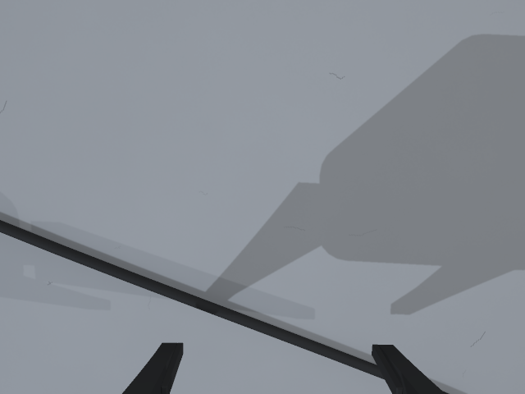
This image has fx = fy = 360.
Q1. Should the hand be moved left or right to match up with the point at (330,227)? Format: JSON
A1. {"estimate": "right"}

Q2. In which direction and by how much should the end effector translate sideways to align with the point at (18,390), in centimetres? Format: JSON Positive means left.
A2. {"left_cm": 12.0}

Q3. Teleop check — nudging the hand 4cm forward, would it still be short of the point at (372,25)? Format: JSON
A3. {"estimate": false}

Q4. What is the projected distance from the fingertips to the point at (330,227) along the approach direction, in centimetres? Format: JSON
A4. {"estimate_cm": 1.6}

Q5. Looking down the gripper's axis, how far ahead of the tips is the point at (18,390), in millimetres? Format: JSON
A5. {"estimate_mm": 22}

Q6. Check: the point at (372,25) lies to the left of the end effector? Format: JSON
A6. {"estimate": false}

